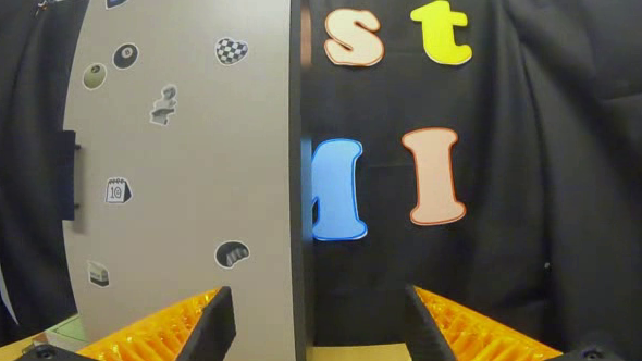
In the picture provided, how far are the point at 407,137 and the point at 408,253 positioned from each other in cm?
38.0

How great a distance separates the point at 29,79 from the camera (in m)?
0.746

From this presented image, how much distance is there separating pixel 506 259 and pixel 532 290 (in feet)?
0.499

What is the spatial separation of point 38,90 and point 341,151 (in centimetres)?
94.7

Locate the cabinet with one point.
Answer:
[198, 185]

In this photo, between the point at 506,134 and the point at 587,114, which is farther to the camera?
the point at 506,134

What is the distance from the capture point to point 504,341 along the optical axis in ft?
0.328

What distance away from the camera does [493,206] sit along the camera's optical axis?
932 millimetres

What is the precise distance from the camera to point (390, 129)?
0.980 metres

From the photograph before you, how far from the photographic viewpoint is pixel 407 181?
0.968 meters

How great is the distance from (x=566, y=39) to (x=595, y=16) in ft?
0.476

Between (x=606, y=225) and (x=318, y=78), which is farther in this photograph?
(x=318, y=78)

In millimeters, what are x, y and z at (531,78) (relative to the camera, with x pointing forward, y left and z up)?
(902, -660, 344)

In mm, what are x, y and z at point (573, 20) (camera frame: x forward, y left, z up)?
(748, -780, 531)

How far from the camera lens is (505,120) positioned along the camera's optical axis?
93.9cm

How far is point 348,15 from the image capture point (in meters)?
1.012

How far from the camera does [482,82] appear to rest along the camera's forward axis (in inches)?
38.94

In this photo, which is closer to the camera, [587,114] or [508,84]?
[587,114]
